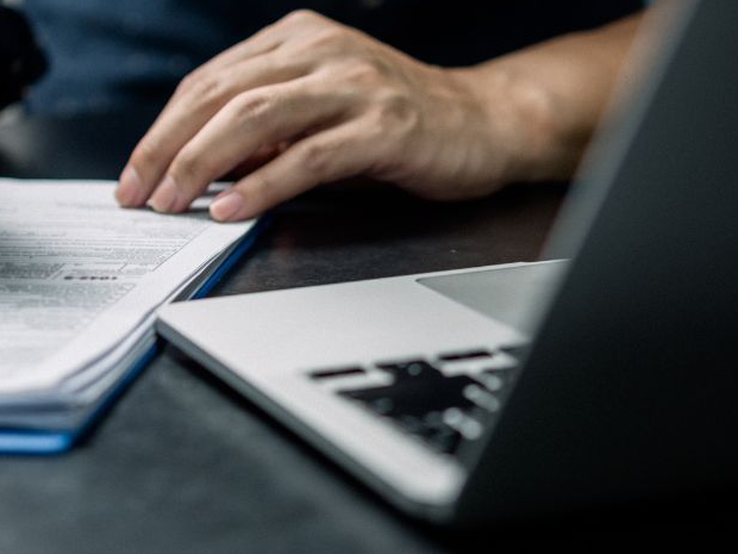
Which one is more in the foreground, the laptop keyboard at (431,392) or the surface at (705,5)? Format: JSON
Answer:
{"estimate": "surface at (705,5)"}
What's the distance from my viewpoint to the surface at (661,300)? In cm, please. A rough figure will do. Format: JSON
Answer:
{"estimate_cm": 54}
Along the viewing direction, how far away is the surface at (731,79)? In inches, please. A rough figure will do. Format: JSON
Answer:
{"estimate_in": 20}
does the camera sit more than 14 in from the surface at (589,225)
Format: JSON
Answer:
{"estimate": true}
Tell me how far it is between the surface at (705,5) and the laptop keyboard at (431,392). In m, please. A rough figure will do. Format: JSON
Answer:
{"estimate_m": 0.19}
